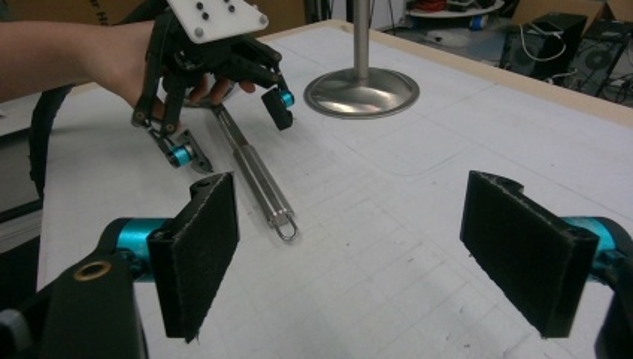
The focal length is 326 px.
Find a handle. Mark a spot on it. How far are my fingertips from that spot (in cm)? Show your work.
Where the fingertips would meet: at (341, 197), depth ≈ 11.2 cm
Handle: at (257, 180), depth ≈ 27.8 cm
Forward = object depth - fingertip depth = 27.8 - 11.2 = 16.6 cm
Right of the fingertips ≈ -5.9 cm
Down from the fingertips ≈ -0.6 cm
Total distance = √(forward² + right² + down²) = √(16.6² + (-5.9)² + (-0.6)²) = 17.6 cm
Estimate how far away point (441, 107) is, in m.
0.374
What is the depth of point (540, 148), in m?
0.298
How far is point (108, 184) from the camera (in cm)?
31.4
